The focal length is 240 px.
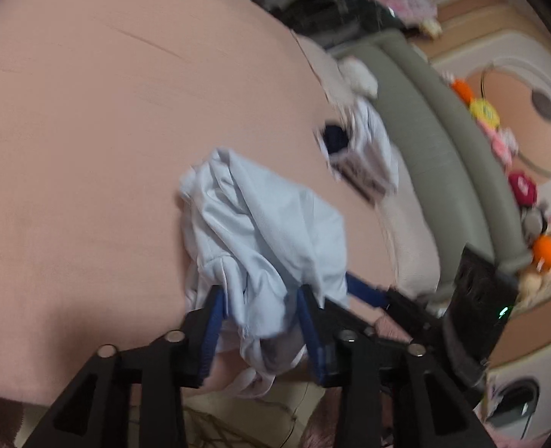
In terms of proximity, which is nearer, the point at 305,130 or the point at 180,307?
the point at 180,307

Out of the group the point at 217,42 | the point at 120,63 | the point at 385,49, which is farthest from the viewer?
the point at 385,49

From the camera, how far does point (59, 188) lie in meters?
0.106

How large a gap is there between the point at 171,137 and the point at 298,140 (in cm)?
25.5

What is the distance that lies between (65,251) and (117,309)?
5.0 centimetres

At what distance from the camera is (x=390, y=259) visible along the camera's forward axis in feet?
1.780

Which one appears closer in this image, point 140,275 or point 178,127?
point 140,275

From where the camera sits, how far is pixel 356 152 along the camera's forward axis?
42.4 cm

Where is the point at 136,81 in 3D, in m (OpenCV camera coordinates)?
(-0.141, -0.151, 0.182)

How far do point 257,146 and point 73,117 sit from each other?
0.221 meters

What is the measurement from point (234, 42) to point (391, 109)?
948 mm

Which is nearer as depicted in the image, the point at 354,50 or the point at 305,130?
the point at 305,130

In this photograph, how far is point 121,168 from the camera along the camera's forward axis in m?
0.149

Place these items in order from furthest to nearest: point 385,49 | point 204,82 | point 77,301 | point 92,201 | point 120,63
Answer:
point 385,49, point 204,82, point 120,63, point 92,201, point 77,301

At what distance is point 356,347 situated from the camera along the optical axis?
0.230 feet

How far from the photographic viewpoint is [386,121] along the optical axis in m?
1.029

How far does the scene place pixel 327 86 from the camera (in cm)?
79.9

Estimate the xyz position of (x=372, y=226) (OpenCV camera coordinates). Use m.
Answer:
(0.231, 0.005, 0.533)

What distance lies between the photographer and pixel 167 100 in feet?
0.675

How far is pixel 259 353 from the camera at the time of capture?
122 mm

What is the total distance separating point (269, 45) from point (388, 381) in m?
0.794

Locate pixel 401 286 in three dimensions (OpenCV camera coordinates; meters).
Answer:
(0.315, 0.152, 0.514)

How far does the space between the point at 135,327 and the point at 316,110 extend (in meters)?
0.613
